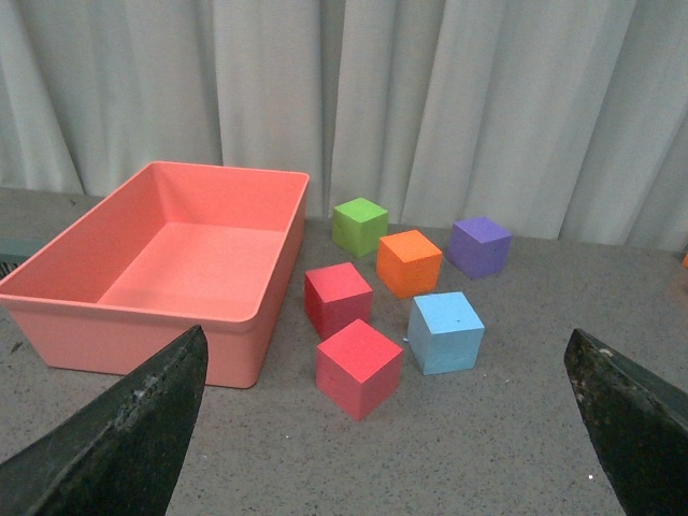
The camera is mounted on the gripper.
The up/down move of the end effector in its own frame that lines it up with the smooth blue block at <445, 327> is 8.0 inches down.
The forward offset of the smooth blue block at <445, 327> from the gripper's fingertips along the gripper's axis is 10.4 inches.
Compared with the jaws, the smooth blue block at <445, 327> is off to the right.
